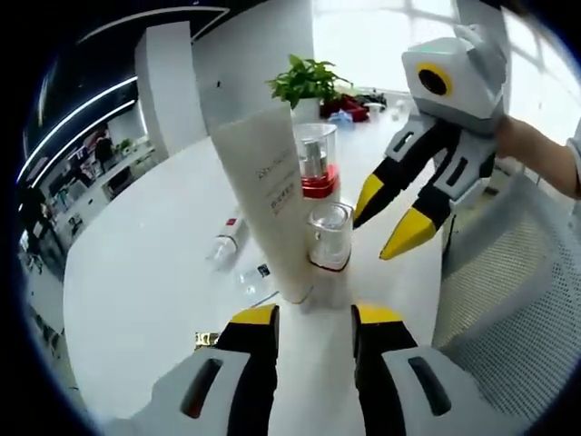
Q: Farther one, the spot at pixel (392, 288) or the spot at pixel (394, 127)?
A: the spot at pixel (394, 127)
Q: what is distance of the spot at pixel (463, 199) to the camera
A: ~0.100 metres
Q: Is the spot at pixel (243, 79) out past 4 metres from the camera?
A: no
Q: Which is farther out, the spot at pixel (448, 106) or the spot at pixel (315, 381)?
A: the spot at pixel (315, 381)
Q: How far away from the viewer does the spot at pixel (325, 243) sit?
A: ~0.129 metres
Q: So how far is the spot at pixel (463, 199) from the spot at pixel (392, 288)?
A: ~0.139 metres
